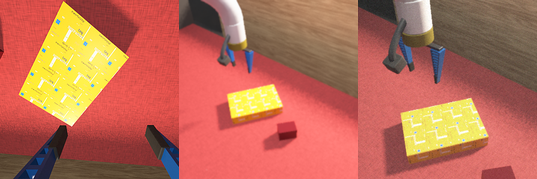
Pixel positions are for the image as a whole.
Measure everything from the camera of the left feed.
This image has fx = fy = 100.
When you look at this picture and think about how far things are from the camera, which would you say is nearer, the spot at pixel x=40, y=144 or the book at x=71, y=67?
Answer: The book at x=71, y=67 is closer to the camera.
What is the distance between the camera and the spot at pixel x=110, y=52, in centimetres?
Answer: Looks like 16.1 centimetres.
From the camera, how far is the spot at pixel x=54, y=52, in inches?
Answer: Roughly 6.9 inches from the viewpoint.
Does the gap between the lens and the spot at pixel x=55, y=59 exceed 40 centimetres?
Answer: no
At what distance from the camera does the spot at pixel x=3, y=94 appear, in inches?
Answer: 10.4 inches or so.
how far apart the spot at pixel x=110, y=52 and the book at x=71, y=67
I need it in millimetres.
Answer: Roughly 75 millimetres.
